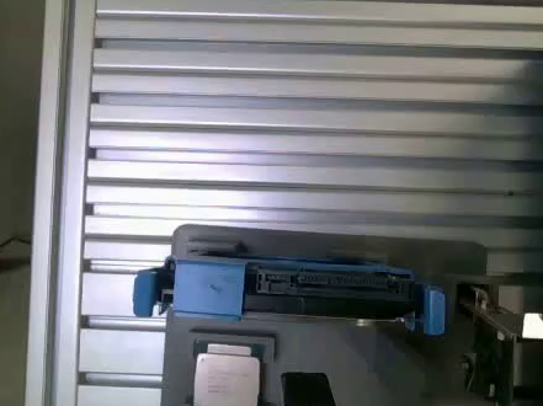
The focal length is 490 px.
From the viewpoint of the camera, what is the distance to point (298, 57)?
0.343 meters

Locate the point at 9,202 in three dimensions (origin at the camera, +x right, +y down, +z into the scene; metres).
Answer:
(-0.653, -0.001, 1.191)

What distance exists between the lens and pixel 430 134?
1.117 feet

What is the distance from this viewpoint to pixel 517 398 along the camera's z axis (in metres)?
0.333

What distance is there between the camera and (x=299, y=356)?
1.058 ft

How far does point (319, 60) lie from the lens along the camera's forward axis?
34.2cm

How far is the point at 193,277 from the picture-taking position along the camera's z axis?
7.00 inches

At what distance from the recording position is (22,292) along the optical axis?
46.77 inches

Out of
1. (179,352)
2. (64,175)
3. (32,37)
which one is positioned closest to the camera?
(179,352)

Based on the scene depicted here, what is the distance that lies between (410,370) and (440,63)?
0.213 metres

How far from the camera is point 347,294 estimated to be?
182 mm

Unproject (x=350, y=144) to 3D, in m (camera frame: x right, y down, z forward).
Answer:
(0.055, -0.041, 0.340)

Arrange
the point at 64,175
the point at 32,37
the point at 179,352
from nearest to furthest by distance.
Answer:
the point at 179,352
the point at 64,175
the point at 32,37

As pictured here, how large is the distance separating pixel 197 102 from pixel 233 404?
0.205m

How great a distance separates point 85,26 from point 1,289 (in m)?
1.055

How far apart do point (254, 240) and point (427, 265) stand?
120 mm

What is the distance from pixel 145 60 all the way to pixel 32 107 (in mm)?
1007

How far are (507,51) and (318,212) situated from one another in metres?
0.177

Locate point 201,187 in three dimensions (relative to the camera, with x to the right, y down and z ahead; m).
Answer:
(-0.049, -0.011, 0.340)

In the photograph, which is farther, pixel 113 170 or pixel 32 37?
pixel 32 37

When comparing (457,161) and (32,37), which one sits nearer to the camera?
(457,161)

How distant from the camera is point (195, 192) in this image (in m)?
0.340
